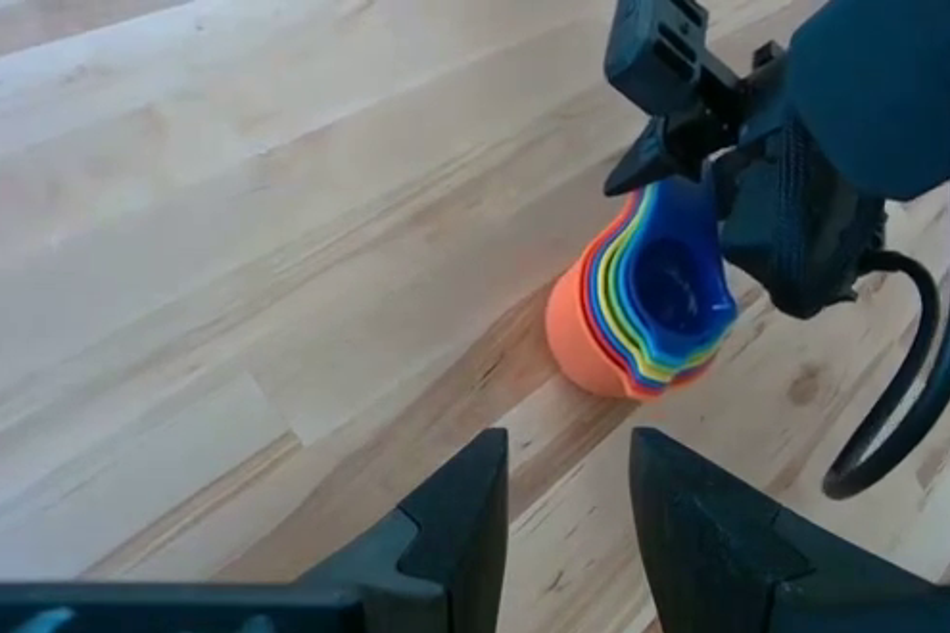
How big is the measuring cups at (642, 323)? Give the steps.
True span ≈ 8.9 cm
Edges: (619, 215), (658, 395)
Span in pixels = √((658 - 619)² + (395 - 215)²) = 184 px
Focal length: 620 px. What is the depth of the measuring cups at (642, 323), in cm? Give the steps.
Depth = focal length × true span / span in pixels = 620 × 8.9 / 184 = 30.0 cm
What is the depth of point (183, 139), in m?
0.296
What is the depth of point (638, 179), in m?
0.311
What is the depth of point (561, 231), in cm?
36.5
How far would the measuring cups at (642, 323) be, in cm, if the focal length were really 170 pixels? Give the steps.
Depth = focal length × true span / span in pixels = 170 × 8.9 / 184 = 8.2 cm
